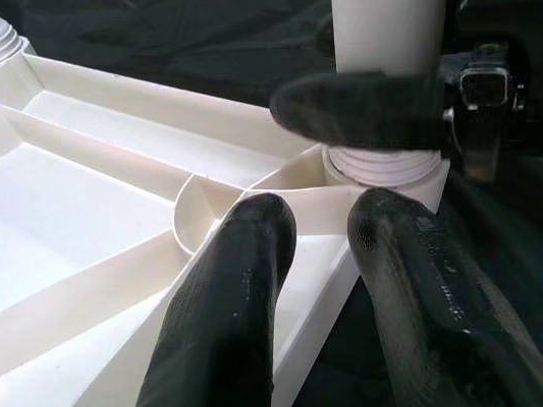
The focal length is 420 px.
### Depth of point (34, 240) minus depth of point (410, 52)?
Close to 4.5 inches.

### Camera-to-point (20, 239) range?
Roughly 9.8 inches from the viewpoint.

### Estimate depth: point (107, 225).
9.5 inches or so.

### Would point (486, 66) be farther from the viewpoint than point (105, 272)? Write 1 for yes and 0 for no.
0

### What's the z-distance of point (509, 276) from the camera?
Estimated at 7.9 inches.

